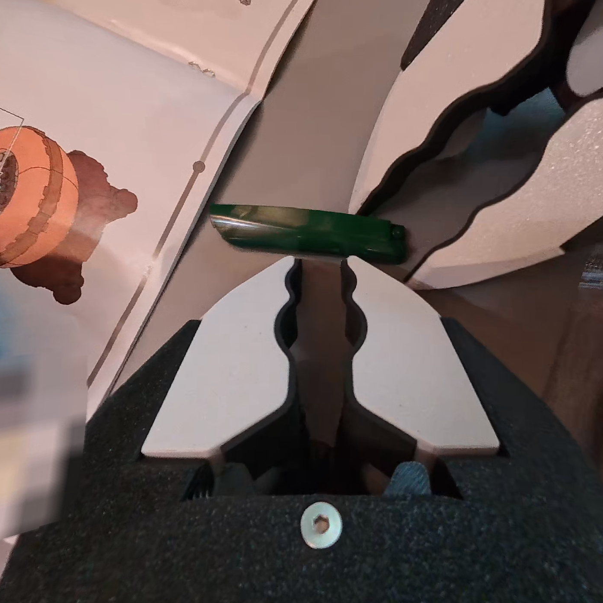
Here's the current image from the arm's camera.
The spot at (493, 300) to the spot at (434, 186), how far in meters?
It comes to 0.057 m.
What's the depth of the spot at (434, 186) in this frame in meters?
0.152 m.
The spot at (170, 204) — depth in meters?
Close to 0.146 m.
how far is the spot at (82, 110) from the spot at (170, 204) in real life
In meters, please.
Straight line: 0.057 m.
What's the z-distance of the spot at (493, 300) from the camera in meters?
Somewhere near 0.147 m.
